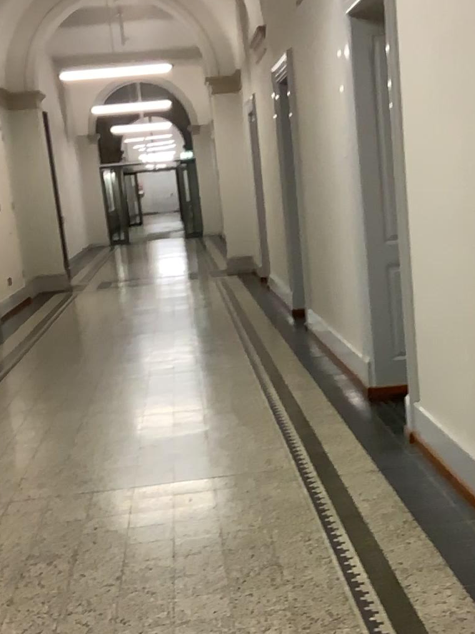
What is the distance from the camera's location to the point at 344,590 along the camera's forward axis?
3.41 metres

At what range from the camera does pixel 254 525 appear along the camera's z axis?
4.10m

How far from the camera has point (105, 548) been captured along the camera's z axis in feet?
13.2

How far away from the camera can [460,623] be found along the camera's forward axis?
3.07 m

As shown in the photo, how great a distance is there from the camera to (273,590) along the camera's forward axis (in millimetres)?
3466

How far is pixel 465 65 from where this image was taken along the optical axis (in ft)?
12.9

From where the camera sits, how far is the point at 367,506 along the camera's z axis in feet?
13.6
